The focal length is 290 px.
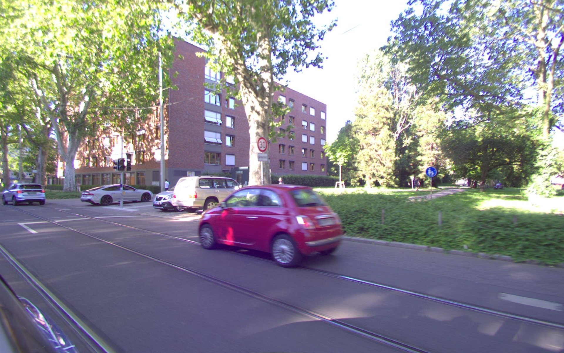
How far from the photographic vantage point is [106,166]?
4969 cm

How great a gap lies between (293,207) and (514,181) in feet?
315

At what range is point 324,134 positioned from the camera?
72439 mm

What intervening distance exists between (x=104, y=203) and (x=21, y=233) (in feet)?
42.3

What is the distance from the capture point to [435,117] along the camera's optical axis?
144 feet

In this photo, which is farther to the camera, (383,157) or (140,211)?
(383,157)

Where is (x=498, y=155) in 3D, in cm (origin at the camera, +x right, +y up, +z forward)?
(2869, 248, 3807)

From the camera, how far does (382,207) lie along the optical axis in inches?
364

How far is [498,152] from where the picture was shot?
3619 cm

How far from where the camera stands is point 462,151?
35977mm

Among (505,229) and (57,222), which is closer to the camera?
(505,229)

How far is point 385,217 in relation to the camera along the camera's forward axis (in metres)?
8.67

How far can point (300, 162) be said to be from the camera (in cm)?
6360

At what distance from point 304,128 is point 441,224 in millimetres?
58687

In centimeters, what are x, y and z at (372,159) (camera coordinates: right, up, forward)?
(1309, 220, 4069)

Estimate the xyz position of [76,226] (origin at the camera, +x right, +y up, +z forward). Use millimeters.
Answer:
(-6942, -1724, 10116)

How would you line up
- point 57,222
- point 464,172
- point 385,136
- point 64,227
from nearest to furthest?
point 64,227
point 57,222
point 385,136
point 464,172

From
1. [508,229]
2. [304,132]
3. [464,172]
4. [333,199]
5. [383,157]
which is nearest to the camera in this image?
[333,199]

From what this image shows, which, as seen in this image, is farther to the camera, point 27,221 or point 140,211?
point 140,211

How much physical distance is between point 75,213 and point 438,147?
4680cm

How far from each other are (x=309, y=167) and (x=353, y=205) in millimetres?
61700

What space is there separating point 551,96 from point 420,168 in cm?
2697

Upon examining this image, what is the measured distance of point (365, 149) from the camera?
39752mm
